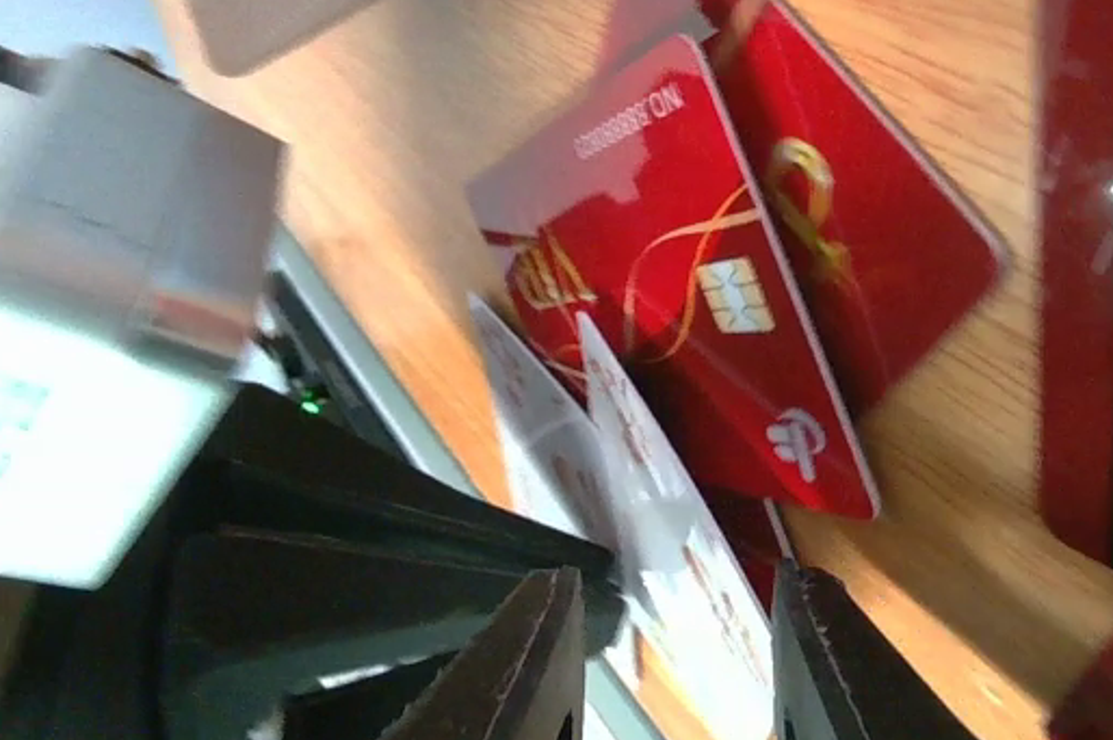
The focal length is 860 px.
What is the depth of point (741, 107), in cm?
8.7
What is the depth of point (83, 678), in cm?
10.0
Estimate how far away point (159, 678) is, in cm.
10.6
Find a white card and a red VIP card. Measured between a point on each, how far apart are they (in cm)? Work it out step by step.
White card: pixel (704, 622), depth ≈ 14.1 cm
Red VIP card: pixel (626, 219), depth ≈ 11.3 cm
Offset in the image plane ≈ 6.5 cm
Depth offset = 14.1 − 11.3 = 2.8 cm
Total distance = √(offset in the image plane² + depth offset²) = √(6.5² + 2.8²) = 7.1 cm
